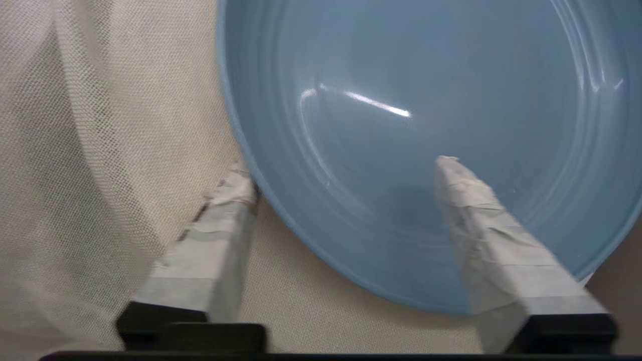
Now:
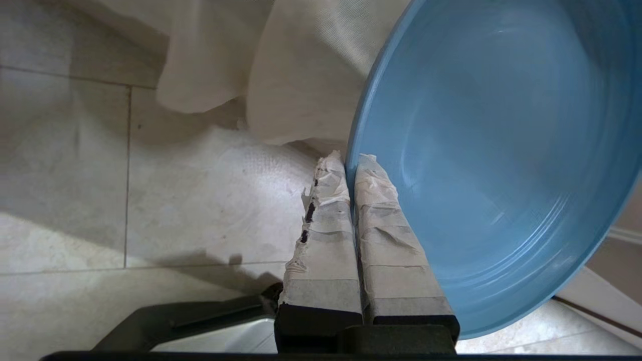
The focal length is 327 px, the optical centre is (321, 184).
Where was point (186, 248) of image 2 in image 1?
out of view
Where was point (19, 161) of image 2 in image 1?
out of view
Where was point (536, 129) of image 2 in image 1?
out of view
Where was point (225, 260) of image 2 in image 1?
out of view
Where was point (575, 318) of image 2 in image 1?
out of view
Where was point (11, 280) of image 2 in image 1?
out of view
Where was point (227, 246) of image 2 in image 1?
out of view
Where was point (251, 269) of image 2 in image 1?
out of view
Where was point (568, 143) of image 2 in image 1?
out of view
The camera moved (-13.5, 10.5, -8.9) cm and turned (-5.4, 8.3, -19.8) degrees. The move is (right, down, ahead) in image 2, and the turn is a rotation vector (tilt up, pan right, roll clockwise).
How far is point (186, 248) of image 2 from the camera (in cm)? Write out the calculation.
Match in image 1: out of view, so can't triangulate
Depth ~ 62.9 cm
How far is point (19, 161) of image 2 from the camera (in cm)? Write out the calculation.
Match in image 1: out of view, so can't triangulate
Depth ~ 51.4 cm
